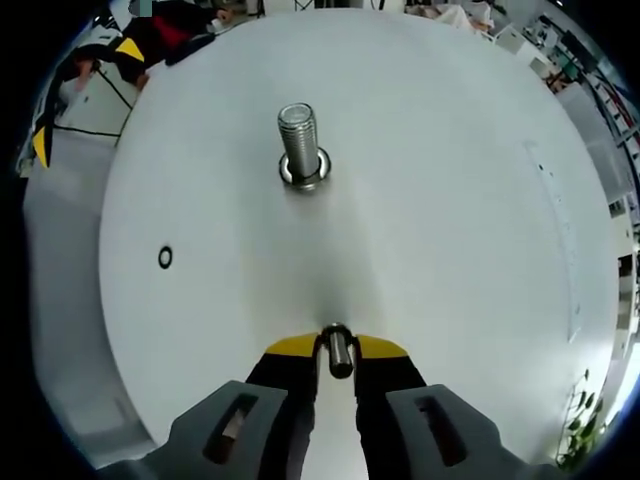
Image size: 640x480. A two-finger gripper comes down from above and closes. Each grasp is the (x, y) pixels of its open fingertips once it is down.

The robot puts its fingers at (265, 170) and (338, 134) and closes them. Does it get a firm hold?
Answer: Yes

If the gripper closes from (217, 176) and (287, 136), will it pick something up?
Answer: No

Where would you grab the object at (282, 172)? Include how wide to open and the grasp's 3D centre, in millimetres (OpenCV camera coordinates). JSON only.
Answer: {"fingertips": [[266, 153], [339, 144]], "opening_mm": 44, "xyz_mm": [-14, -58, 117]}

